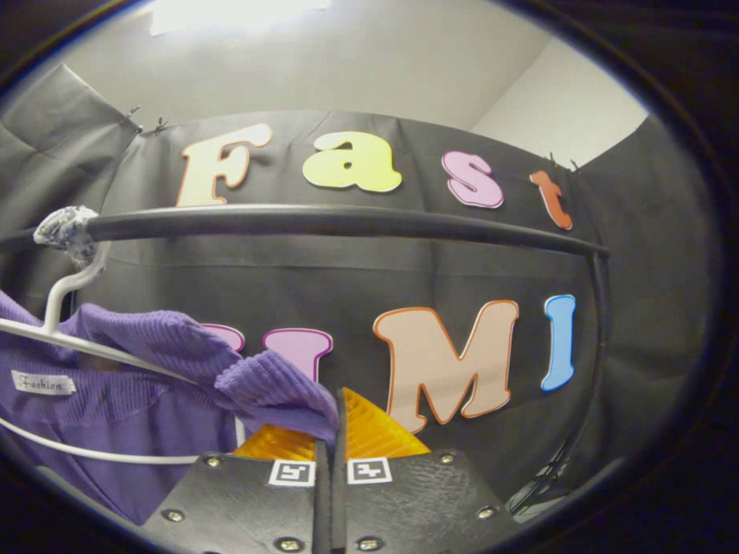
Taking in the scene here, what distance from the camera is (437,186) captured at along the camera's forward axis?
60.7 cm

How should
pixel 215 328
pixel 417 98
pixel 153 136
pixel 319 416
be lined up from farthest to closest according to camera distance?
pixel 417 98
pixel 153 136
pixel 215 328
pixel 319 416

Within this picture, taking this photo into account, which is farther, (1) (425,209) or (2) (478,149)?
(2) (478,149)

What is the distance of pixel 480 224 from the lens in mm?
155

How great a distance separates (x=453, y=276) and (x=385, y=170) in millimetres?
326

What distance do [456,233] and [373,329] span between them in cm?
29.7

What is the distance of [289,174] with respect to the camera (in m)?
0.529

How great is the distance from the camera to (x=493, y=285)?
524mm

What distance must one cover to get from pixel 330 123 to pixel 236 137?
0.919ft

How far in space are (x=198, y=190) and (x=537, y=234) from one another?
2.088 ft

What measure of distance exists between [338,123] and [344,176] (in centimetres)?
27.0

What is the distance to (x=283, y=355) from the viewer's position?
390 mm

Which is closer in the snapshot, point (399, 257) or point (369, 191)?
point (399, 257)

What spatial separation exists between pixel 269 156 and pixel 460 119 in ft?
5.809

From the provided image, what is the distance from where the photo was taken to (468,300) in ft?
1.628

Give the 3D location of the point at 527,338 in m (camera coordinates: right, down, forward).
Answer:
(0.383, 0.158, 0.507)

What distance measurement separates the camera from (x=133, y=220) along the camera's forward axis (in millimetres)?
90

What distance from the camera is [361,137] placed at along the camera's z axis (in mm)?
609

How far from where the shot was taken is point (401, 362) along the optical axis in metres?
0.418

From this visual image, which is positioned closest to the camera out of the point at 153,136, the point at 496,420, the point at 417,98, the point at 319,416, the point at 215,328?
the point at 319,416

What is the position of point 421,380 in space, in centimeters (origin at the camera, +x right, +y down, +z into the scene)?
(10.1, 20.8, 42.1)

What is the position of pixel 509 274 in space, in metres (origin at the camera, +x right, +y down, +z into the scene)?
(0.337, -0.008, 0.547)

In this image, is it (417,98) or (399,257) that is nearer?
(399,257)
